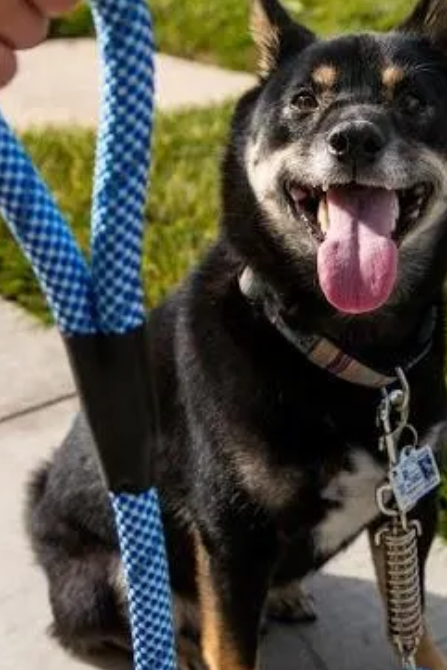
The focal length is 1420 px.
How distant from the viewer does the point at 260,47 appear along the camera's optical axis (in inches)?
102

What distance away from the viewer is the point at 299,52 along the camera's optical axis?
8.29 ft

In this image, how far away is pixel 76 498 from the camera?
2.56 meters

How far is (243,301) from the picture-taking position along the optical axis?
2368 millimetres

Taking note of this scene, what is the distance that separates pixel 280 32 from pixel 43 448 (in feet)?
4.04

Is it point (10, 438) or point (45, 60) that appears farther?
point (45, 60)

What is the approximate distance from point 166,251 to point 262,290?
5.45 feet

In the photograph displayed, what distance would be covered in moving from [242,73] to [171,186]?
1507 mm

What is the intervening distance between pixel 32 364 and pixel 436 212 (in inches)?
64.2

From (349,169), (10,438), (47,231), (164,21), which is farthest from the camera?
(164,21)

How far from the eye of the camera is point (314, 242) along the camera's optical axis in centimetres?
230

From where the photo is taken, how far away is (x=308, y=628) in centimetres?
274

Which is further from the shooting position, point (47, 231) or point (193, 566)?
point (193, 566)

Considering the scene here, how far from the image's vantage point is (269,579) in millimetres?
2338

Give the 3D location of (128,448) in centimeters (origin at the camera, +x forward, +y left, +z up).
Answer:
(136, 9, -11)

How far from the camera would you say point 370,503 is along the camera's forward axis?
2.29m

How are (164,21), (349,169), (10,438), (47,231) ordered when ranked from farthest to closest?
(164,21) > (10,438) > (349,169) > (47,231)

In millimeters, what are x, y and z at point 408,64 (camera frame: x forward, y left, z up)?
(2442, -319, 466)

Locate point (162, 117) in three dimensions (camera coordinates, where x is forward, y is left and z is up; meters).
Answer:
(5.04, 0.22, 0.77)

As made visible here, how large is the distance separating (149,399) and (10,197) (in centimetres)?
23

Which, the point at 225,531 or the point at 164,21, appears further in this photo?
the point at 164,21

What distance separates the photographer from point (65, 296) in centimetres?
130

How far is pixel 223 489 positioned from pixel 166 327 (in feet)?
1.33
